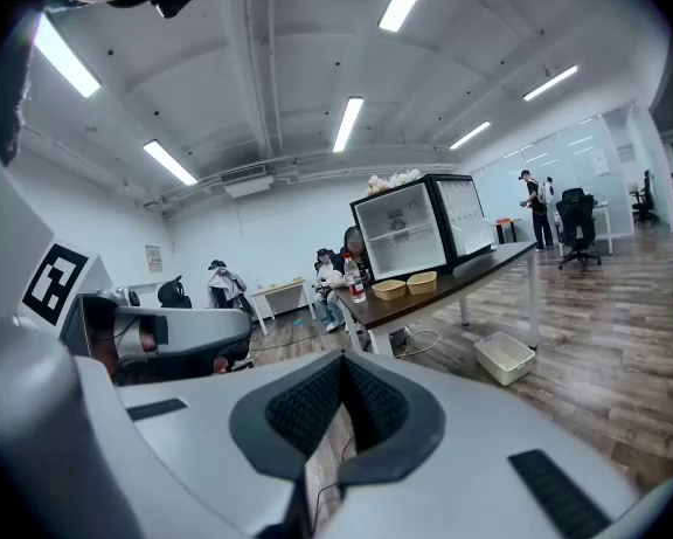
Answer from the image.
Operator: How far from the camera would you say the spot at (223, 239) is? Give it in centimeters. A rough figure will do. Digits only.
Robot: 366
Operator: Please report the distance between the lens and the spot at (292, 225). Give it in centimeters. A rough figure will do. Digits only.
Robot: 379
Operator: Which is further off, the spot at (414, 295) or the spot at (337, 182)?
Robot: spot at (337, 182)
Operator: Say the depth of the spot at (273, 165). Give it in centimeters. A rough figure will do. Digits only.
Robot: 335
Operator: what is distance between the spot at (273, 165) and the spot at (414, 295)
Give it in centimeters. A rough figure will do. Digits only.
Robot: 392
